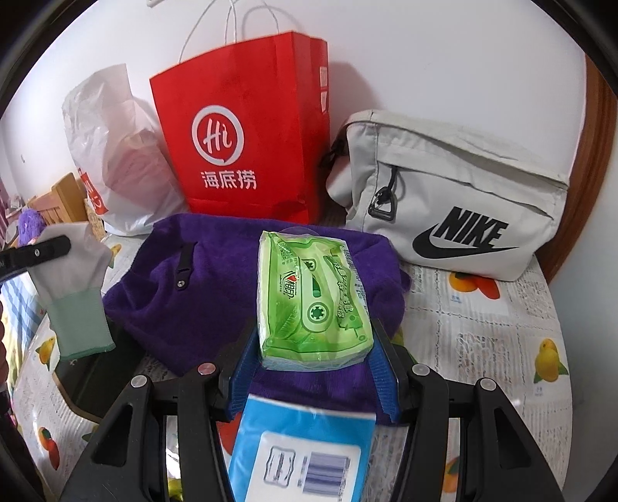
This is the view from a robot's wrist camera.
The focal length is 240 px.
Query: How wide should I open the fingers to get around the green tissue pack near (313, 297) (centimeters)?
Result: 5.1cm.
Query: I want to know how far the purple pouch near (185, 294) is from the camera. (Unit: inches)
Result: 10.7in.
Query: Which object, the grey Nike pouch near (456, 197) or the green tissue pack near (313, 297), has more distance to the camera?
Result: The grey Nike pouch.
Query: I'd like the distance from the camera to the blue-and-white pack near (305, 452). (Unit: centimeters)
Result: 11.2cm.
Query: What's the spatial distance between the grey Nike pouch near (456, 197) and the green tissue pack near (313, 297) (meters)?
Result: 0.210m.
